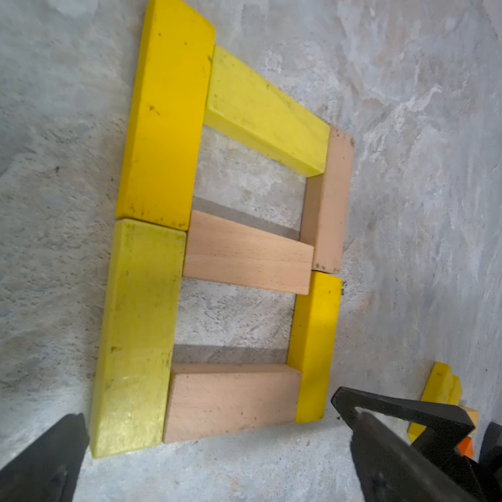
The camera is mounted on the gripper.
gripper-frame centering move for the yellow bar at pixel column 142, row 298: Left 31 mm, up 25 mm.
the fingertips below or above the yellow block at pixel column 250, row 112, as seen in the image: Below.
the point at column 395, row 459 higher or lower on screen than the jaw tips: Lower.
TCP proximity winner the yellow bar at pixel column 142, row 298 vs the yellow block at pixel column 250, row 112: The yellow bar.
